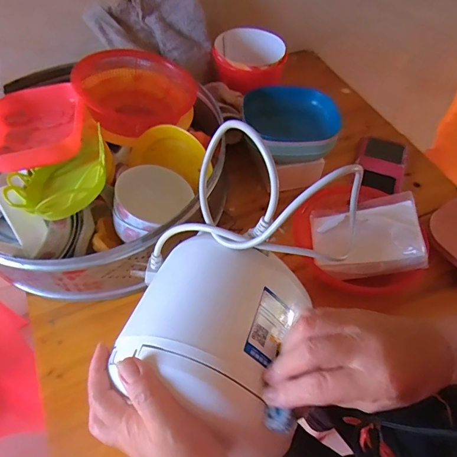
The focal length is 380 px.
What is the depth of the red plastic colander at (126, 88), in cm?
60.8
